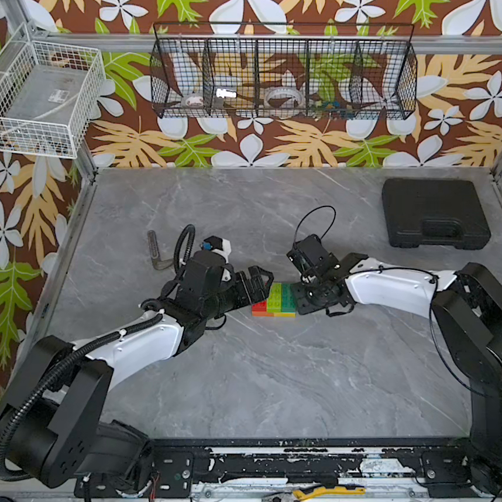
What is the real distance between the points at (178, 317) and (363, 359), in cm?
43.4
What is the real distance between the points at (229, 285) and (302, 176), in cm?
54.7
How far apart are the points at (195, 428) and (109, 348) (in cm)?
38.9
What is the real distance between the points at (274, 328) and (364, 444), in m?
0.280
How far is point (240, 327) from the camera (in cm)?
93.5
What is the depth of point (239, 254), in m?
1.052
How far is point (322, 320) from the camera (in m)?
0.939
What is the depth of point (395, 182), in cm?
113.0
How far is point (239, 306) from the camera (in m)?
0.809
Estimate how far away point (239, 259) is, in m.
1.050
